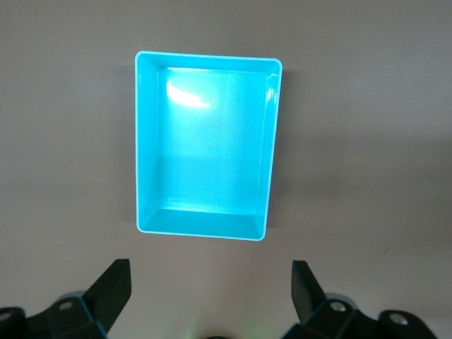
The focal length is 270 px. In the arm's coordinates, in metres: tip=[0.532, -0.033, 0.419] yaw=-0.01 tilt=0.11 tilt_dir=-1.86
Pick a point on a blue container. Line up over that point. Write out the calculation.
Blue container: at (207, 107)
Where the gripper would land: (229, 163)
Error right in the picture: about -0.042 m
Error up in the picture: about 0.117 m
Picture right, in the arm's axes = (cos(yaw), sin(yaw)) = (cos(-0.01), sin(-0.01)) = (1.000, -0.010)
Picture up, in the arm's axes = (-sin(yaw), cos(yaw)) = (0.010, 1.000)
Move = error right * picture right + error up * picture up = -0.042 * (1.000, -0.010) + 0.117 * (0.010, 1.000) = (-0.041, 0.117) m
New position = tip + move = (0.532, -0.033) + (-0.041, 0.117) = (0.491, 0.084) m
Length of the move = sqrt((-0.041)^2 + 0.117^2) = 0.124 m
Already lined up (within 0.02 m)? 0.124 >= 0.02, so no
